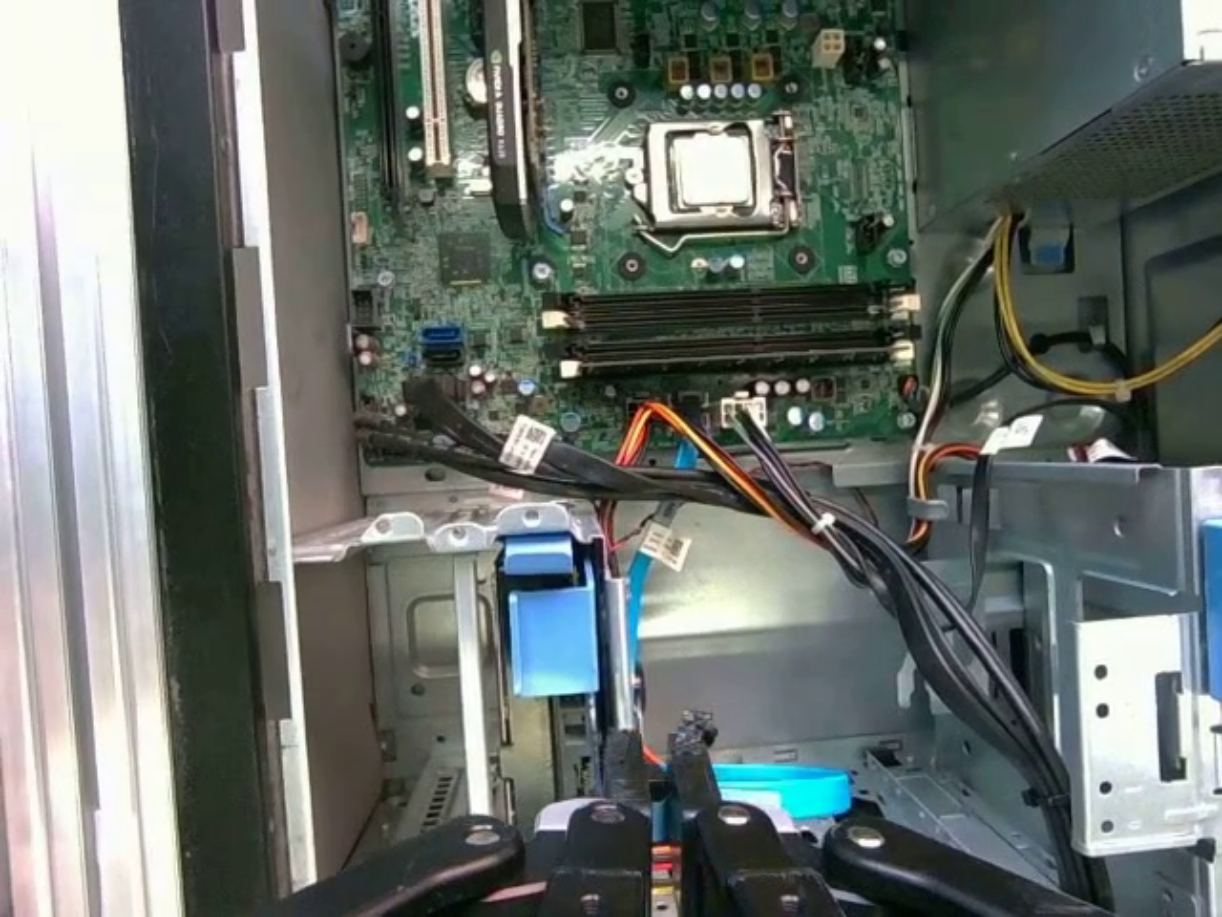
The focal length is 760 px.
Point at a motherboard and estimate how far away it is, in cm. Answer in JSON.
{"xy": [621, 205], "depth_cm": 32.7}
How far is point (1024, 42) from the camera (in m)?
0.260
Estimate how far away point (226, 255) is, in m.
0.165
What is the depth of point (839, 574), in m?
0.355
